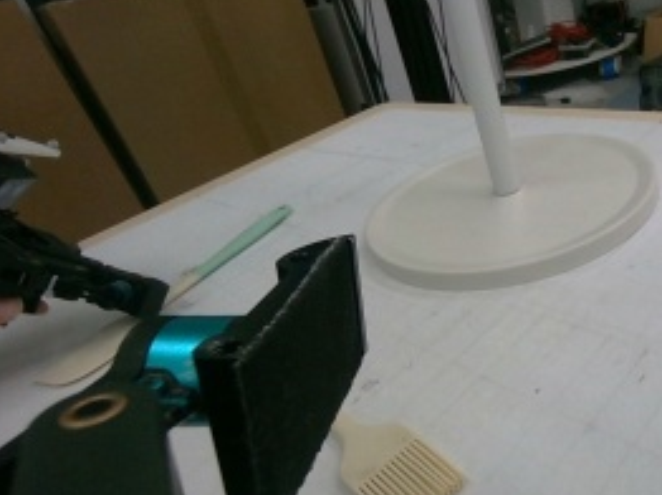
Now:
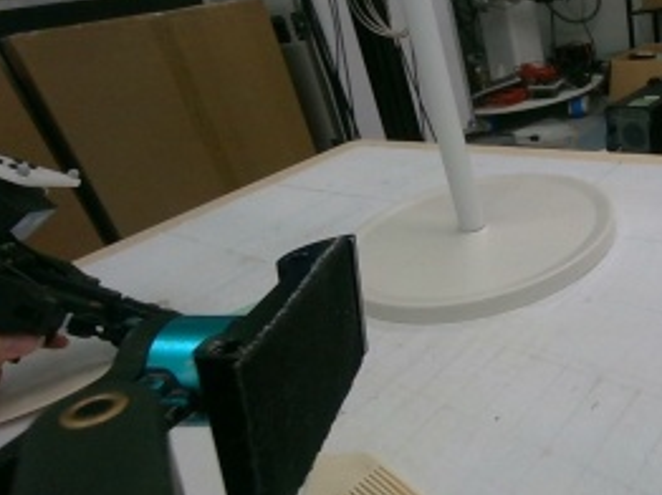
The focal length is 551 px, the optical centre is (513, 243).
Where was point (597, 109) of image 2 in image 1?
[630, 70]
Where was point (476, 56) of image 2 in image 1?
[505, 16]
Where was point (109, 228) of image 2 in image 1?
[148, 193]
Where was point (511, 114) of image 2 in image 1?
[541, 76]
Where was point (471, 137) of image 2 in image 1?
[502, 99]
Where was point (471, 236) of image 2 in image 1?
[506, 199]
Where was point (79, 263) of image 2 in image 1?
[117, 229]
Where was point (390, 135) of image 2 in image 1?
[419, 97]
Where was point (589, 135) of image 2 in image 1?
[623, 96]
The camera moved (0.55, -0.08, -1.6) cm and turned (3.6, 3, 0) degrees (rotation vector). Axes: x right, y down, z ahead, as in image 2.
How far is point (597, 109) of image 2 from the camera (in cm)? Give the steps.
In image 1: (630, 70)
Lens distortion: small
Corrected for the turn = (630, 70) rotated by (-3.6, -3, 0) degrees = (598, 109)
Disparity in x = 598 - 597 = 1 px, too small to triangulate
Depth by eye: about 316.0 cm
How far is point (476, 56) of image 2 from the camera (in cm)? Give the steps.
In image 1: (505, 16)
Lens distortion: small
Corrected for the turn = (505, 16) rotated by (-3.6, -3, 0) degrees = (477, 55)
Disparity in x = 477 - 476 = 1 px, too small to triangulate
Depth by eye: about 338.6 cm
